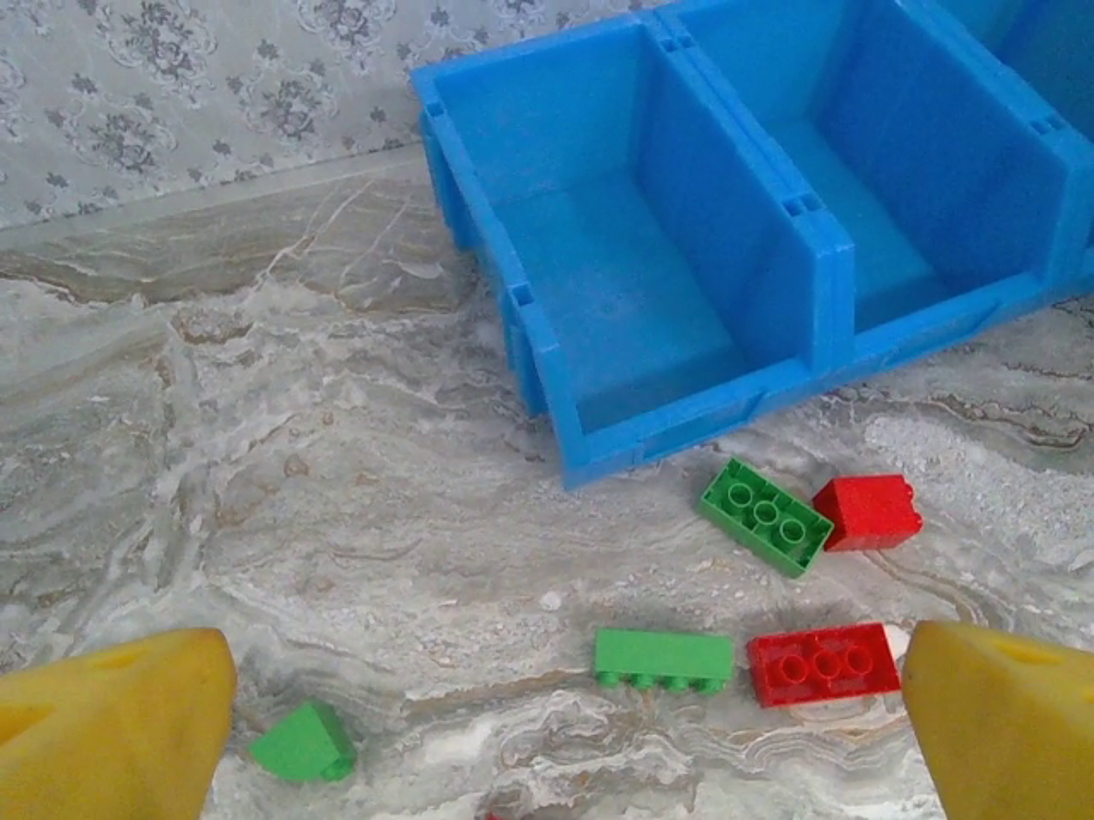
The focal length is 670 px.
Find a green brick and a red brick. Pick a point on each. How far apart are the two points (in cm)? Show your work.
Green brick: at (664, 661), depth ≈ 31.0 cm
Red brick: at (821, 663), depth ≈ 32.4 cm
Difference in the image plane ≈ 7.9 cm
Depth difference = 32.4 - 31.0 = 1.4 cm
Straight-line distance = sqrt(difference in the image plane^2 + depth difference^2) = sqrt(7.9^2 + 1.4^2) = 8.0 cm
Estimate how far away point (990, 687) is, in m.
0.07
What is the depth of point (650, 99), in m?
0.42
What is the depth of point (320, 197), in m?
0.49
